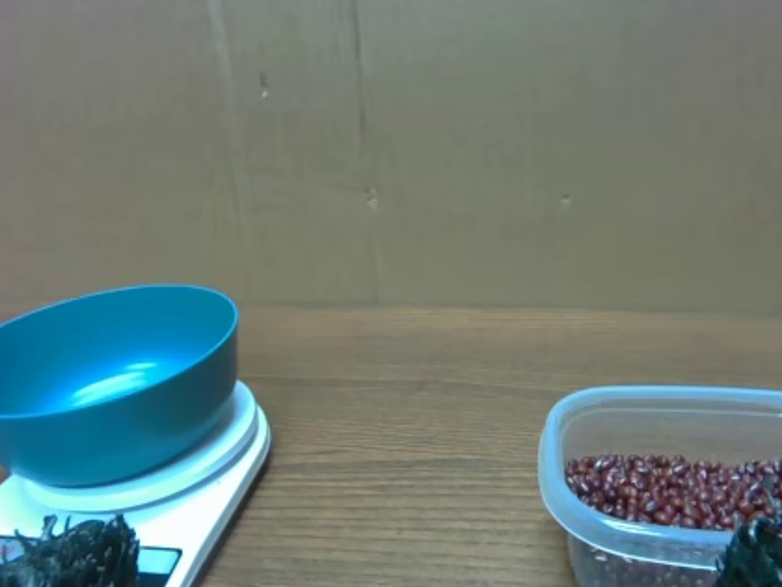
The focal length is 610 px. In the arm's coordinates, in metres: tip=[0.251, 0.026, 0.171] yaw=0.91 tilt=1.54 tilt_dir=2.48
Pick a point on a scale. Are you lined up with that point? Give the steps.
Scale: at (179, 502)
Spot straight below the gripper: below the picture
Gap right in the picture ~ -0.154 m
Gap up in the picture ~ 0.196 m
Picture right, in the arm's axes = (cos(yaw), sin(yaw)) = (cos(0.91), sin(0.91)) = (0.614, 0.790)
Picture up, in the arm's axes = (-sin(yaw), cos(yaw)) = (-0.790, 0.614)
Move = gap right * picture right + gap up * picture up = -0.154 * (0.614, 0.790) + 0.196 * (-0.790, 0.614) = (-0.249, -0.001) m
Target = tip + move = (0.251, 0.026) + (-0.249, -0.001) = (0.002, 0.025) m
Length of the move = sqrt((-0.249)**2 + (-0.001)**2) = 0.249 m
Lined up (within 0.02 m)? 0.249 >= 0.02, so no
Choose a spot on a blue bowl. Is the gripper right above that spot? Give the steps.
Blue bowl: at (129, 403)
Spot straight below the gripper: below the picture
Gap right in the picture ~ -0.161 m
Gap up in the picture ~ 0.189 m
Picture right, in the arm's axes = (cos(yaw), sin(yaw)) = (cos(0.91), sin(0.91)) = (0.614, 0.790)
Picture up, in the arm's axes = (-sin(yaw), cos(yaw)) = (-0.790, 0.614)
Move = gap right * picture right + gap up * picture up = -0.161 * (0.614, 0.790) + 0.189 * (-0.790, 0.614) = (-0.248, -0.011) m
Target = tip + move = (0.251, 0.026) + (-0.248, -0.011) = (0.003, 0.015) m
Length of the move = sqrt((-0.248)**2 + (-0.011)**2) = 0.248 m
Lined up (within 0.02 m)? 0.248 >= 0.02, so no
